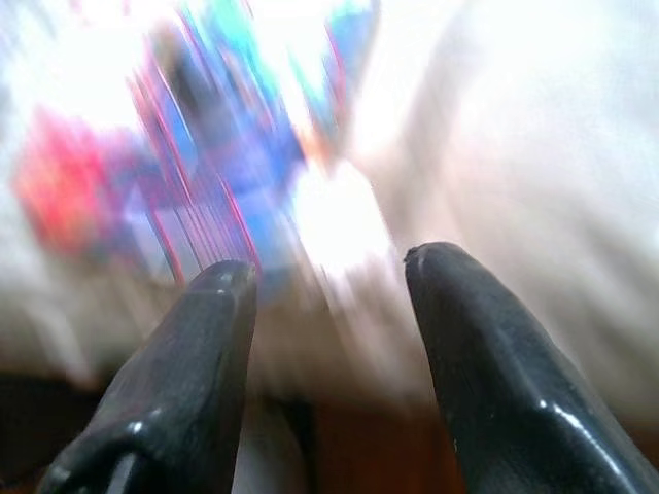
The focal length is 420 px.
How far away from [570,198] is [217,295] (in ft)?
0.52

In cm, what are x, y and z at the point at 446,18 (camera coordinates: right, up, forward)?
(5.3, 10.1, 17.9)

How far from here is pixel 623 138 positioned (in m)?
0.17

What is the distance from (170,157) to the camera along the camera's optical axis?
173mm

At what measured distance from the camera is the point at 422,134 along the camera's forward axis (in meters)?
0.18

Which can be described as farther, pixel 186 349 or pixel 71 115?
pixel 71 115

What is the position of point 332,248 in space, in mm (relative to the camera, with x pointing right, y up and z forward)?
(2, -1, 180)

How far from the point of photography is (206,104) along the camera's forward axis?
0.17m

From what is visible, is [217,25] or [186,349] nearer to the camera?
[186,349]

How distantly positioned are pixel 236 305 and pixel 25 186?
0.549ft

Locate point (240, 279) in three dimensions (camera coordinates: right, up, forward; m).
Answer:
(-0.018, -0.007, 0.084)

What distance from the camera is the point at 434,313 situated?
0.08 metres

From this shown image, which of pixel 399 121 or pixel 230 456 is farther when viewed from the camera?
pixel 399 121

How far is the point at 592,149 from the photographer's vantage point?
0.553 ft

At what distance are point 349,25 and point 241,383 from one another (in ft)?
0.53

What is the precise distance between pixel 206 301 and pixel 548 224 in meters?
0.15

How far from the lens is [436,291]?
83mm

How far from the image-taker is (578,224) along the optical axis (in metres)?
0.17

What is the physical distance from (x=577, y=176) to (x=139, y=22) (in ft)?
0.66

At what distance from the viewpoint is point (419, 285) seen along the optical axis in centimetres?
9.3

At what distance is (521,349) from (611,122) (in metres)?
0.16
